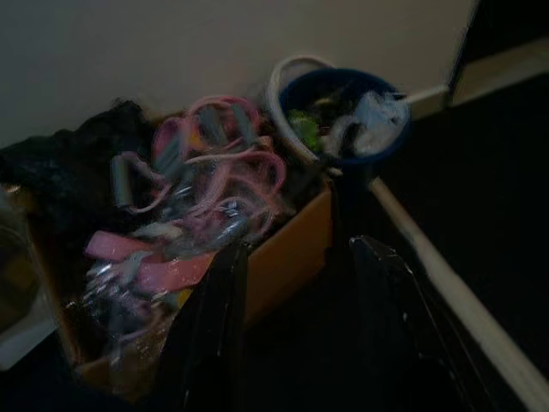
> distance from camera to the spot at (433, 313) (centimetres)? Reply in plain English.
Maybe 7.5 cm.
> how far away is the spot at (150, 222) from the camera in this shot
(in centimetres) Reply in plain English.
The camera is 65.3 cm from the spot at (150, 222).
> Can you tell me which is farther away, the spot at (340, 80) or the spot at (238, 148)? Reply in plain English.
That's the spot at (340, 80).
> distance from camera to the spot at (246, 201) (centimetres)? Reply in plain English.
Somewhere near 62.6 cm.
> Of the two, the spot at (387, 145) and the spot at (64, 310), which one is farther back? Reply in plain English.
That would be the spot at (387, 145).
